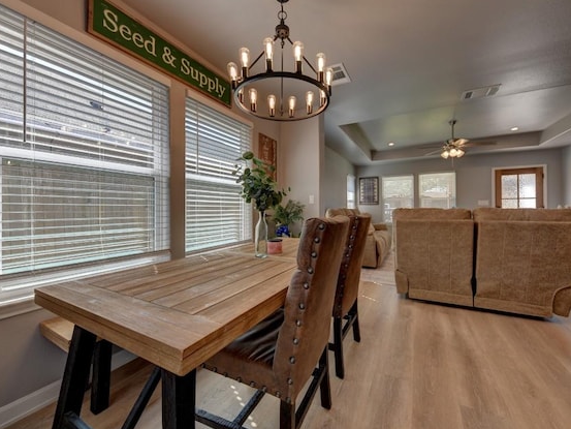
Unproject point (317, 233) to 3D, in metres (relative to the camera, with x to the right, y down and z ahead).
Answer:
(0.11, 0.06, 0.80)

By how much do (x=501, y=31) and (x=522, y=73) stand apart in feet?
3.25

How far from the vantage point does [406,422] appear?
1.21m

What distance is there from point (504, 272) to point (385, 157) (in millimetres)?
5121

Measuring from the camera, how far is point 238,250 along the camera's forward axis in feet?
6.34

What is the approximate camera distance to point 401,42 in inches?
83.3

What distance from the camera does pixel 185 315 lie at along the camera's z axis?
764 mm

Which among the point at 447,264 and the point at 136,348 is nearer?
the point at 136,348

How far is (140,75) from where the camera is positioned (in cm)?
188

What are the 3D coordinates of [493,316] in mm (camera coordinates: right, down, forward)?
(2005, 983, 2296)

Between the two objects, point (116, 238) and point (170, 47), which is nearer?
point (116, 238)

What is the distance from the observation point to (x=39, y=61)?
4.54 feet

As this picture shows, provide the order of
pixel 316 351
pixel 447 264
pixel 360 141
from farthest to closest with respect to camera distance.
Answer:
pixel 360 141 > pixel 447 264 > pixel 316 351

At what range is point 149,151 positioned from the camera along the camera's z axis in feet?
6.46

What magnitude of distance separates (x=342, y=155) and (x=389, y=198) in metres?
2.30

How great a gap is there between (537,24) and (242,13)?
2.31 meters

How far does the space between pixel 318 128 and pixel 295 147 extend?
1.37 ft

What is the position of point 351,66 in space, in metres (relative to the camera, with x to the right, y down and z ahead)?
(0.69, -1.53, 2.49)

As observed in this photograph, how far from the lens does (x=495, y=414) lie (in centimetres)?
124

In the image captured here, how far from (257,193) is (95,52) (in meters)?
1.41

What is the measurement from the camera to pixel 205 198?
8.34ft

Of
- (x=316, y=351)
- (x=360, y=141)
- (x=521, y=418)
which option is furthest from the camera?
(x=360, y=141)

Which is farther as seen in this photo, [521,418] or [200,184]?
[200,184]
